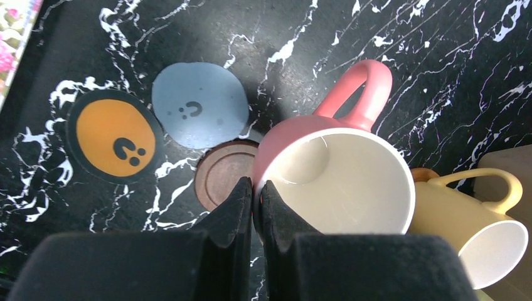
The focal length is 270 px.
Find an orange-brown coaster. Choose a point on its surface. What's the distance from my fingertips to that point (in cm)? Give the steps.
Where the fingertips would meet: pixel (256, 185), depth ~ 14.9 cm
Orange-brown coaster: pixel (226, 164), depth ~ 27.6 cm
Ahead = object depth - fingertip depth = 27.6 - 14.9 = 12.7 cm
Right of the fingertips ~ -3.3 cm
Down from the fingertips ~ -0.6 cm
Total distance = sqrt(ahead**2 + right**2 + down**2) = sqrt(12.7**2 + (-3.3)**2 + (-0.6)**2) = 13.1 cm
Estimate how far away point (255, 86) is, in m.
0.260
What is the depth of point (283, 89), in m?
0.267
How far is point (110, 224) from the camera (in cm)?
28.1
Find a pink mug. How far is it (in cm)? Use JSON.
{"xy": [337, 170], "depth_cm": 19.2}
